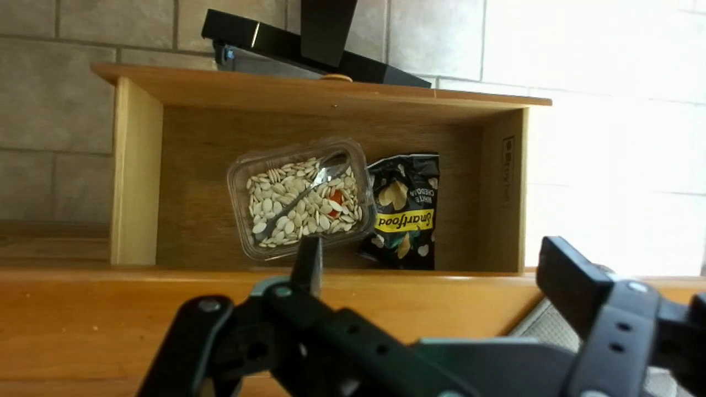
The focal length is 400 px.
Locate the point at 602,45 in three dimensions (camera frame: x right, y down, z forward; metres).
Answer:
(0.809, -0.510, 1.329)

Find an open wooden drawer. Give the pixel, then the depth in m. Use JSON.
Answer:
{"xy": [190, 165], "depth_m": 0.569}

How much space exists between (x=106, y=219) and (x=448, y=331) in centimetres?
107.5

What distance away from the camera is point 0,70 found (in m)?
1.080

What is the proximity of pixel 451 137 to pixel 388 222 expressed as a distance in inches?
6.96

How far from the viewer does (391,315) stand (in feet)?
1.158

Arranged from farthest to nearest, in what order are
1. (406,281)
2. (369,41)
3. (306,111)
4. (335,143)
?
(369,41), (306,111), (335,143), (406,281)

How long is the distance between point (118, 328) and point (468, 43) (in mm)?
1248

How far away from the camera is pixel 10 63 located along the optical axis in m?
1.083

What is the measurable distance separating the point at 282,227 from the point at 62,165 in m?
0.897

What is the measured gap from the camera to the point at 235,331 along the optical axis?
108 millimetres

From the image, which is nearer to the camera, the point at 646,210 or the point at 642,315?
the point at 642,315

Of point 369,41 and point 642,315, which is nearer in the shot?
point 642,315

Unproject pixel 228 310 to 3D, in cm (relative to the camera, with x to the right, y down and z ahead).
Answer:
(-3.3, 2.9, 10.7)

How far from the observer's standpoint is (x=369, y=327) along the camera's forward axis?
0.304ft

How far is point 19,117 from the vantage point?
1.084m

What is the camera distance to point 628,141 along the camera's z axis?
52.79 inches

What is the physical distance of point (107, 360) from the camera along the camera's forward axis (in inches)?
12.49
